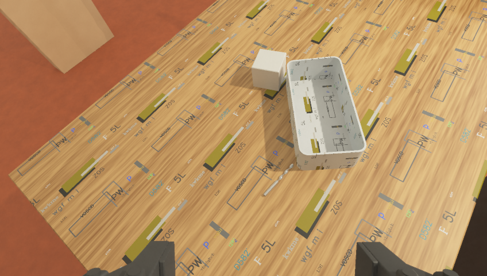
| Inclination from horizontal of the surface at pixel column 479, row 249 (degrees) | 90° |
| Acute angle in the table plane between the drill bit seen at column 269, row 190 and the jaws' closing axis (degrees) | 46° |
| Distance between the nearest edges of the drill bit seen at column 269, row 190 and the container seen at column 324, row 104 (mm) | 5 mm |
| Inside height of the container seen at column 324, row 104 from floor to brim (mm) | 49 mm |
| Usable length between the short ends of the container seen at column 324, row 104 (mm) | 177 mm |
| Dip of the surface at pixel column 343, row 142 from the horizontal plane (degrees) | 0° |
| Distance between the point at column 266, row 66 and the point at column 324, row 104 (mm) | 121 mm |
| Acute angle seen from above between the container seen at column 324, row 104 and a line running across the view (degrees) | 89° |
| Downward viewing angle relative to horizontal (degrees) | 59° |
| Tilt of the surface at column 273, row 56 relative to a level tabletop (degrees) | 0° |
